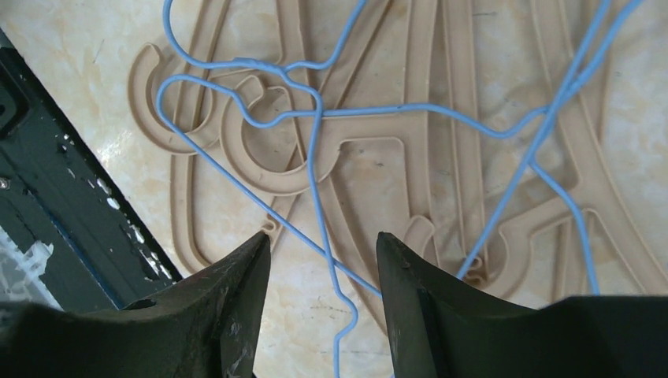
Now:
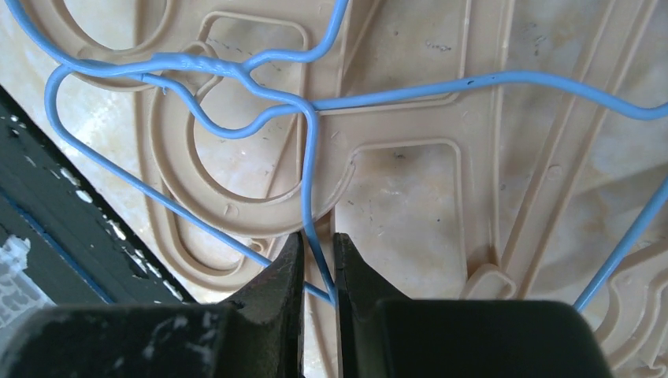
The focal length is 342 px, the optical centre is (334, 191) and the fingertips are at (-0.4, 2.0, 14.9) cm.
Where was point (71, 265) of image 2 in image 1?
[88, 269]
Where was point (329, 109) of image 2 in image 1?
[327, 118]
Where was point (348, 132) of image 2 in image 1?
[337, 131]
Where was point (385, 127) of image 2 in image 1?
[359, 128]
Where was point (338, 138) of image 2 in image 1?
[331, 135]
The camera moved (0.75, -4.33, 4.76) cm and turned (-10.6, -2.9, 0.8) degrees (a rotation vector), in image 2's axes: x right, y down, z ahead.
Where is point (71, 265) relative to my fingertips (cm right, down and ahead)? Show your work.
Match in image 1: (88, 269)
Lens distortion: small
Corrected for the turn = (88, 269) rotated by (10.6, 2.9, -0.8) degrees = (120, 206)
Parallax in y = 206 - 265 = -59 px
Pixels from centre = 206 - 191 = 15 px
Depth = (focal length * move down - pixels from centre * move ahead) / parallax = (342 * (-4.33) - 15 * 4.76) / (-59) = (-1480.86 - 71.4) / (-59) = -1552.26 / (-59) = 26.3 cm
Right of the camera ≈ -20.6 cm
Down from the camera ≈ 5.8 cm
From the fingertips = (right, down, depth) - fingertips = (-20.6, 5.8, 26.3) - (-0.4, 2.0, 14.9) = (-20.2, 3.8, 11.4) cm
If I closed now, would that point be between the fingertips? no
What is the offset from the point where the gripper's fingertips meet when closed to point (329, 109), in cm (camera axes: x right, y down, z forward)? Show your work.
Match in image 1: (327, 118)
Lens distortion: small
Corrected for the turn = (327, 118) rotated by (10.6, 2.9, -0.8) degrees = (343, 48)
Parallax in y = 48 - 109 = -61 px
Pixels from centre = 48 - 191 = -143 px
Depth = (focal length * move down - pixels from centre * move ahead) / parallax = (342 * (-4.33) - (-143) * 4.76) / (-61) = (-1480.86 - (-680.68)) / (-61) = -800.18 / (-61) = 13.1 cm
Right of the camera = (x - centre x) * depth / focal length = (329 - 334) * 13.1 / 342 = -0.2 cm
Down from the camera = (y - centre y) * depth / focal length = (109 - 191) * 13.1 / 342 = -3.1 cm
From the fingertips = (right, down, depth) - fingertips = (-0.2, -3.1, 13.1) - (-0.4, 2.0, 14.9) = (0.2, -5.1, -1.8) cm
If I closed now, would that point be between the fingertips? no
